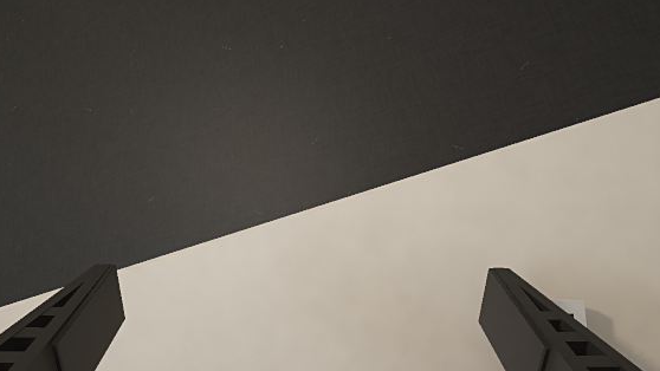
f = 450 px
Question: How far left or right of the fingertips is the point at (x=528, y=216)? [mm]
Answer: 68 millimetres to the right, roughly.

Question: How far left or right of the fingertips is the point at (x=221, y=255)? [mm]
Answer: 31 millimetres to the left, roughly.

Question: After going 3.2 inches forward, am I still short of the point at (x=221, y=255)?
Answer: no

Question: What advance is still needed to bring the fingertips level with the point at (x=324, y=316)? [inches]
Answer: 0.8 inches more.

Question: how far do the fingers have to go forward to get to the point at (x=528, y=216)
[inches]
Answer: Approx. 0.8 inches.

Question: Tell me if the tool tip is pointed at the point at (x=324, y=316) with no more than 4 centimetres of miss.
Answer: yes

